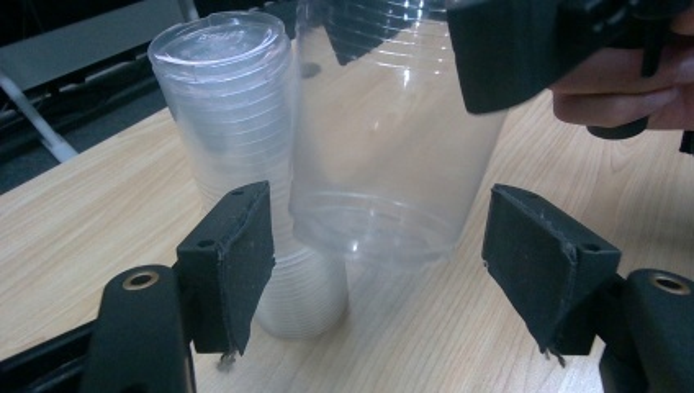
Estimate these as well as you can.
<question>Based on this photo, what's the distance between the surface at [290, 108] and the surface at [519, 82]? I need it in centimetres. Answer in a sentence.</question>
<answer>The actual distance between the surface at [290, 108] and the surface at [519, 82] is close to 9.1 cm.</answer>
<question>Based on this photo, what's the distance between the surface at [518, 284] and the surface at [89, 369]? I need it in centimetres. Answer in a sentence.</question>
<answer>The actual distance between the surface at [518, 284] and the surface at [89, 369] is close to 8.8 cm.</answer>
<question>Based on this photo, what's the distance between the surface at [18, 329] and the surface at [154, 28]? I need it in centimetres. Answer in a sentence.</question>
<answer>The actual distance between the surface at [18, 329] and the surface at [154, 28] is close to 161.1 cm.</answer>
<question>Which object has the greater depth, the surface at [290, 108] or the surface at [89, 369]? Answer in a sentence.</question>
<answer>Out of the surface at [290, 108] and the surface at [89, 369], the one further from the camera is the surface at [290, 108].</answer>
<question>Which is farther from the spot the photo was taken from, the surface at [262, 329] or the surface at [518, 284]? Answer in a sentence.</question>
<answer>Out of the surface at [262, 329] and the surface at [518, 284], the one further from the camera is the surface at [262, 329].</answer>
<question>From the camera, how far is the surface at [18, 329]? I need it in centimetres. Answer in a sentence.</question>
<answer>From where the picture was taken, the surface at [18, 329] is about 25.3 cm away.</answer>
